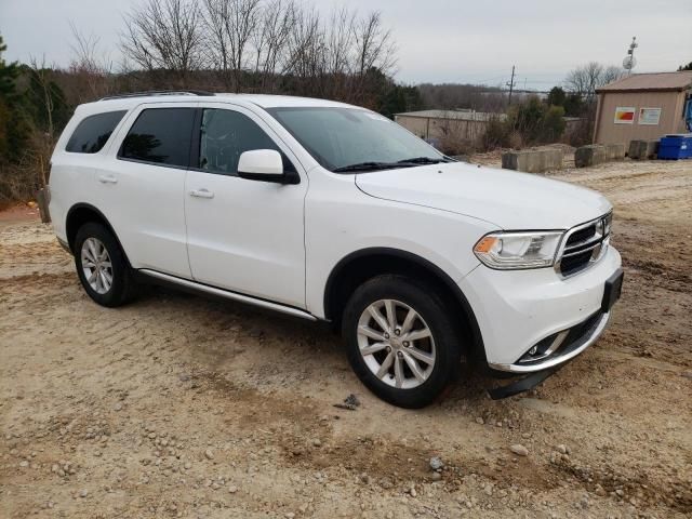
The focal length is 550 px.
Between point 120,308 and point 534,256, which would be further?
point 120,308

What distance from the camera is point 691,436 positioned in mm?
3045

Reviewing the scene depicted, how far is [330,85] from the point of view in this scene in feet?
60.5

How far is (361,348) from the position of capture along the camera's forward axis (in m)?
3.35

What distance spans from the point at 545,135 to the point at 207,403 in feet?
82.4

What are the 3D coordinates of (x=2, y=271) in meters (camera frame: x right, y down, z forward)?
(-3.99, 0.14, 6.40)

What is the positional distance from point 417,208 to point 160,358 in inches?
90.3

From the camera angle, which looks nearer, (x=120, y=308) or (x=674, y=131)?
(x=120, y=308)

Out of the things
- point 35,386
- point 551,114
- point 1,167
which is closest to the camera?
point 35,386

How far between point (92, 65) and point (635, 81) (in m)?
20.5

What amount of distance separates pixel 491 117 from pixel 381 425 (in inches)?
823

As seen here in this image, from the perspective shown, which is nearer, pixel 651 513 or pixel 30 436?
pixel 651 513

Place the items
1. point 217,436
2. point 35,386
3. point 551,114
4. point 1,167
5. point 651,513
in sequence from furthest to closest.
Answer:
point 551,114 → point 1,167 → point 35,386 → point 217,436 → point 651,513

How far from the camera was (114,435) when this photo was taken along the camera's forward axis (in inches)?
123

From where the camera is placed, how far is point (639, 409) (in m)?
3.31

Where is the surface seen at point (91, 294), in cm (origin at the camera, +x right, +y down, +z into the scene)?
(-236, 33, 511)

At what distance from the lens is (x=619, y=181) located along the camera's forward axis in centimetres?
1324

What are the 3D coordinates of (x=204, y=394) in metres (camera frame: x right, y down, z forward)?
(-0.91, 0.87, 3.56)

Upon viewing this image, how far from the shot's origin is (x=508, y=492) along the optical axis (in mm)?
2666

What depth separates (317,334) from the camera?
4.41 m

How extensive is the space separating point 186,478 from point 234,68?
16694 millimetres

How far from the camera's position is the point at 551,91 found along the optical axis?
41500 millimetres

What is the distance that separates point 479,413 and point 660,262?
4180 millimetres
